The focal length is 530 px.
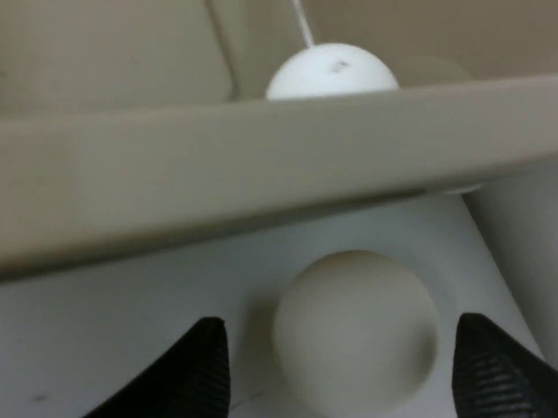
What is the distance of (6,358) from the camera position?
12.6 cm

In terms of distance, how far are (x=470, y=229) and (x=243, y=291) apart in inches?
3.75

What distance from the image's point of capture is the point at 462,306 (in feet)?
0.587

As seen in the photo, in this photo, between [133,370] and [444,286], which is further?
[444,286]

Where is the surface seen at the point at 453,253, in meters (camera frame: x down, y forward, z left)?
(0.016, 0.188, -0.064)

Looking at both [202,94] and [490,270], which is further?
[490,270]

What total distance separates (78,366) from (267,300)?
5.1cm

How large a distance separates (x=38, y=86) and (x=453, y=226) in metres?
0.143

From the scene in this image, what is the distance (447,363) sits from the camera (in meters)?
0.167

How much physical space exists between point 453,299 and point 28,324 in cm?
12.9

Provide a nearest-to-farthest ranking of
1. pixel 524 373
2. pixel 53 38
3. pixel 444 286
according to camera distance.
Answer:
pixel 524 373 < pixel 53 38 < pixel 444 286

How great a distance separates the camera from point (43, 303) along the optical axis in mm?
134

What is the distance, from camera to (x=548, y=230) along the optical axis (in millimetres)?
180

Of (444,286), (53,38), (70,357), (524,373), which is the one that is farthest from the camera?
(444,286)

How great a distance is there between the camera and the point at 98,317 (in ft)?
0.447

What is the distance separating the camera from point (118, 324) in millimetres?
137

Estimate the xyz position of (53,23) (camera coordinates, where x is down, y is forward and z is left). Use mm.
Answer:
(-53, 160, 65)

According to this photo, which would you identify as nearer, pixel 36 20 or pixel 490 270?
pixel 36 20

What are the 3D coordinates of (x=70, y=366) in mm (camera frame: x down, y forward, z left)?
(37, 129, 49)

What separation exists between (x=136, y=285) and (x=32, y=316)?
2.5 cm

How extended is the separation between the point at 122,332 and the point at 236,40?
10.0 centimetres

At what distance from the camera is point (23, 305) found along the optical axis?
0.132 m

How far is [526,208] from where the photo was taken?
0.186m
